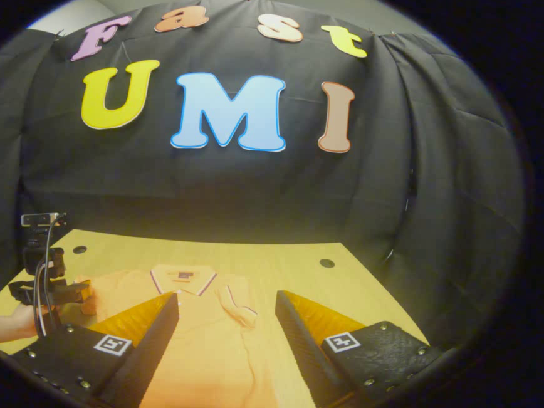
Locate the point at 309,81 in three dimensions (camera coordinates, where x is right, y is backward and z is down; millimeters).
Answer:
(158, -567, -474)

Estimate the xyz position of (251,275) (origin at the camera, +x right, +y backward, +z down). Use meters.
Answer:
(-0.044, -0.465, 0.199)

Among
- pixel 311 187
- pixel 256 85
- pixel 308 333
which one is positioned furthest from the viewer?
pixel 311 187

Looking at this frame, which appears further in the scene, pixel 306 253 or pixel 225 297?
pixel 306 253

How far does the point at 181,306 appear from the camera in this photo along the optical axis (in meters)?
0.321

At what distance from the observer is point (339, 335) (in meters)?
0.072

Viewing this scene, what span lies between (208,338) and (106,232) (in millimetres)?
626

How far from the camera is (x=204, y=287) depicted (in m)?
0.383

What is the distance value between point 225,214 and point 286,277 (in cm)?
32.2

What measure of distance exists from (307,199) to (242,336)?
0.535m

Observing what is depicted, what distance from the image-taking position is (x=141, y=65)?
433mm

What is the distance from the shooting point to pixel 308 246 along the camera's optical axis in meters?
0.635

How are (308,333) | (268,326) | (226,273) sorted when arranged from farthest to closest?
1. (226,273)
2. (268,326)
3. (308,333)

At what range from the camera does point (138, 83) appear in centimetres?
45.6

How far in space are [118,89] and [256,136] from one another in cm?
55.0

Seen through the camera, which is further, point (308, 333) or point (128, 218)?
point (128, 218)

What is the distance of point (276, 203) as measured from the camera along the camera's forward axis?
27.22 inches

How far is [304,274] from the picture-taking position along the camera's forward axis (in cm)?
49.6

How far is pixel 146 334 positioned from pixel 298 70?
0.788 m

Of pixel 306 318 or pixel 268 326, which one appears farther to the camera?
pixel 268 326

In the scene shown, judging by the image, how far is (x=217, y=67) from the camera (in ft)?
1.655

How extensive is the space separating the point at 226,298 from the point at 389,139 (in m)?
0.766

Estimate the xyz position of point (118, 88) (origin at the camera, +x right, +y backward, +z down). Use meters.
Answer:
(-0.509, -0.441, -0.489)
